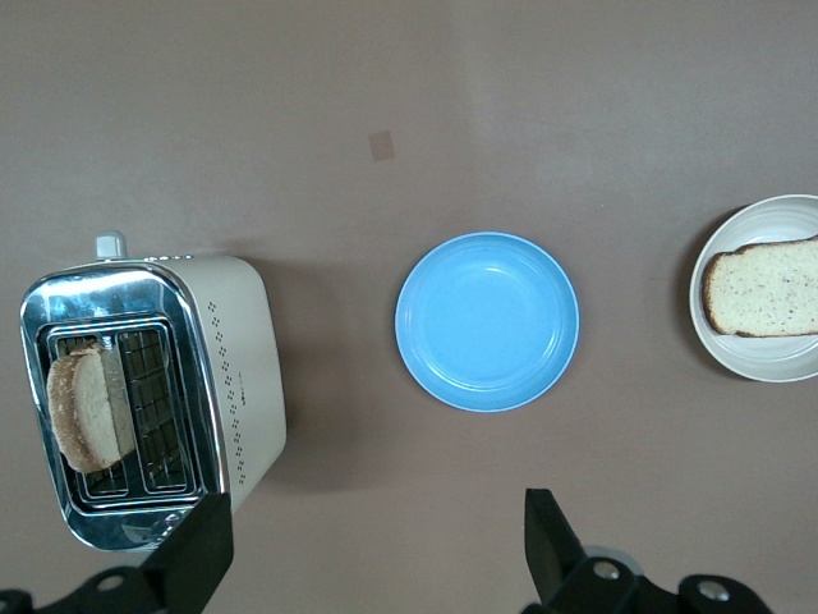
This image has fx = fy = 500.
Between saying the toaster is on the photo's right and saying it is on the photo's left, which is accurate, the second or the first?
the second
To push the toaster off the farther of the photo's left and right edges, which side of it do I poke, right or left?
left
